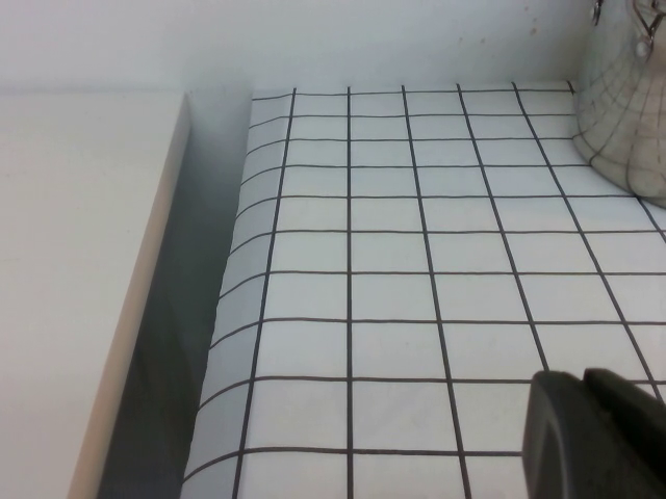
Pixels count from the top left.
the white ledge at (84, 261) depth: 0.40 m
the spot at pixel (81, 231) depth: 0.43 m
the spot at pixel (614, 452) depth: 0.08 m
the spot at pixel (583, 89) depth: 0.47 m
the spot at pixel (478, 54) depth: 0.57 m
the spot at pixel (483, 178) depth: 0.46 m
